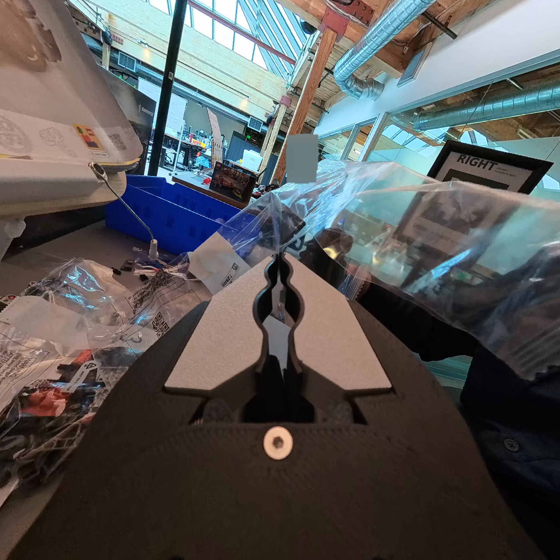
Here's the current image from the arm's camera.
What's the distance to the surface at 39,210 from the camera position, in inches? The depth is 5.4 in.
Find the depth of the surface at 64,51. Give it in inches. 6.6 in or so.
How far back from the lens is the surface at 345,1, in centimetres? Looks like 297.5 cm.
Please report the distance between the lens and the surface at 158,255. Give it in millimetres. Roughly 449 mm from the viewpoint.
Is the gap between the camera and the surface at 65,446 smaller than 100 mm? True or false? False.
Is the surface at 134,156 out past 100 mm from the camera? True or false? True.
